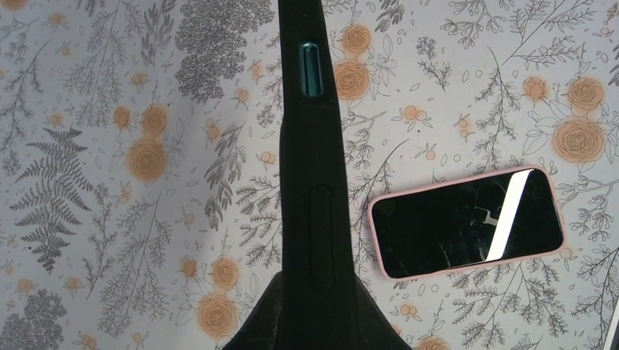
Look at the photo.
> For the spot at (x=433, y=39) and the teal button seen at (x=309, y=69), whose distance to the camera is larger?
The spot at (x=433, y=39)
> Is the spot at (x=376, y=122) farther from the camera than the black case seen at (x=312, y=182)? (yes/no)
Yes
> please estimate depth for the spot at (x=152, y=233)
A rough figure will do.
32 cm
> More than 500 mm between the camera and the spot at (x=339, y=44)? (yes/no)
No
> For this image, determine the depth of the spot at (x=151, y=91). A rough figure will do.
33 cm
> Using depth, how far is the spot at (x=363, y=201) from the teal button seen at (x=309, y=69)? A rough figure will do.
23 cm
